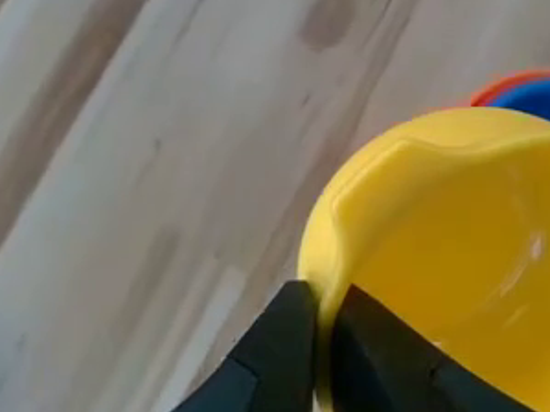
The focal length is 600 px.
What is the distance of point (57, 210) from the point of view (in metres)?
0.224

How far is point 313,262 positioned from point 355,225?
1.1cm

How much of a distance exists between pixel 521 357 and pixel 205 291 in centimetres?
13.3

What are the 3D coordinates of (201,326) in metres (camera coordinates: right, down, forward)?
(-0.029, 0.047, 0.234)

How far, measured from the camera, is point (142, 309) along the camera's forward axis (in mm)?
230

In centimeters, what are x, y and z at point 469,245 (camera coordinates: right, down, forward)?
(4.3, 0.9, 13.1)

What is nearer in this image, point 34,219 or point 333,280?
point 333,280

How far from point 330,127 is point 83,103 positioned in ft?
0.320

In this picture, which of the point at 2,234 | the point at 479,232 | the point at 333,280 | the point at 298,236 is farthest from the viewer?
the point at 298,236

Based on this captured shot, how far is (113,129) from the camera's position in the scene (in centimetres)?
22.8

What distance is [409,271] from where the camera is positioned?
0.129 m

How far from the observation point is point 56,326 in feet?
0.733

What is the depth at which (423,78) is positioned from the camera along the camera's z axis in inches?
10.00

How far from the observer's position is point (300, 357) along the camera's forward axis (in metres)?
0.074

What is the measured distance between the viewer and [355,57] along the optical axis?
248 mm

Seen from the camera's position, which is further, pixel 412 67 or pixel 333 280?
pixel 412 67

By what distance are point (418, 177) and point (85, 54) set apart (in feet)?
0.537
